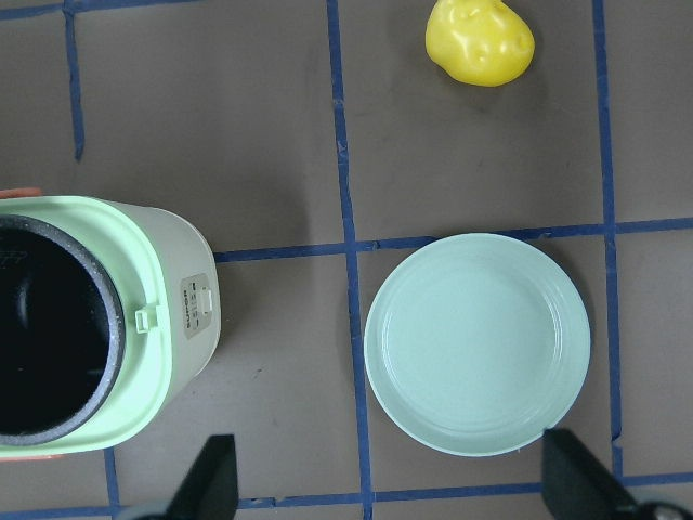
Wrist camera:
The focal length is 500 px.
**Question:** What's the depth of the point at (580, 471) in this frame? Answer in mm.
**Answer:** Somewhere near 123 mm.

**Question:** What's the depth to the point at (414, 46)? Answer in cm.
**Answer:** 46.0 cm.

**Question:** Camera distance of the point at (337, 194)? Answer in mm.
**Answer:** I'd estimate 471 mm.

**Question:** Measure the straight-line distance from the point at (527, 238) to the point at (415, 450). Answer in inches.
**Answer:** They're about 8.9 in apart.

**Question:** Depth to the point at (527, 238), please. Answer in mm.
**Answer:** Roughly 468 mm.

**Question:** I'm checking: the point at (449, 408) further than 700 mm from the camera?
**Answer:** no

